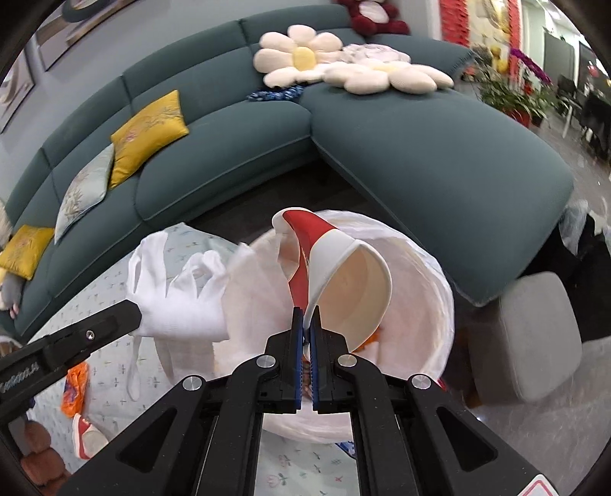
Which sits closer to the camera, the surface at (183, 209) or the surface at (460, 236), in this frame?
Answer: the surface at (460, 236)
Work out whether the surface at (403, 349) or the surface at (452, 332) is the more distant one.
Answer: the surface at (403, 349)
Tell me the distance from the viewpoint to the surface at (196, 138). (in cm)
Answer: about 73.1 centimeters
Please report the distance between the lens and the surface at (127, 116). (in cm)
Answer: about 83.2 centimeters
